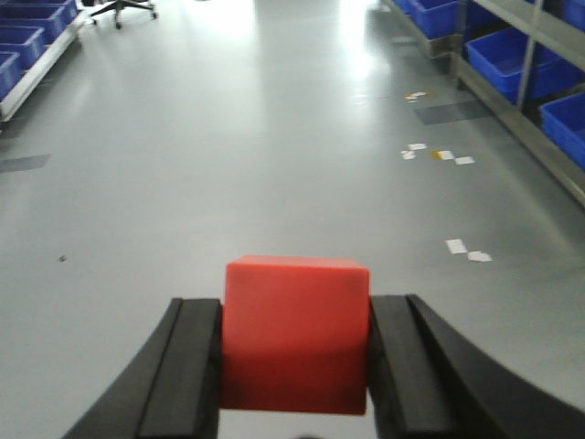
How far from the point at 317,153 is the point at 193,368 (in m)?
2.033

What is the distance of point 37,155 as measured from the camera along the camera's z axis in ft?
7.639

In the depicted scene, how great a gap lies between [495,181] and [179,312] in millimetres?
1875

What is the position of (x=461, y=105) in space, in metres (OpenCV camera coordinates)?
(0.857, -0.503, 2.333)

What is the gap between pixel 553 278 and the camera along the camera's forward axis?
4.520 feet

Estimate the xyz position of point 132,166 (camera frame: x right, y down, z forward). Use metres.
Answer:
(-0.766, -0.176, 2.163)

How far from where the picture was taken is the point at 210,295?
54.57 inches

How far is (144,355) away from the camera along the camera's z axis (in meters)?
0.099

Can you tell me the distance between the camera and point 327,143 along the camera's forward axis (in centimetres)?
217.5

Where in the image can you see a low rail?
(41, 74)

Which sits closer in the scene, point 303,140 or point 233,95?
point 303,140

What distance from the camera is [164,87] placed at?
9.604 feet

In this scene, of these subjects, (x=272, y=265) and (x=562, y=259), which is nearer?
(x=272, y=265)

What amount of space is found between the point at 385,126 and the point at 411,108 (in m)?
0.226

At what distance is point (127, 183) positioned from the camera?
6.724ft

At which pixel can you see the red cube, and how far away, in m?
(294, 338), 0.109 m

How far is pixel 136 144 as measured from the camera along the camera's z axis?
7.649 feet

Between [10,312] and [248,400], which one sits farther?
[10,312]

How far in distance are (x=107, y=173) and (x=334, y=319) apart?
7.267 feet
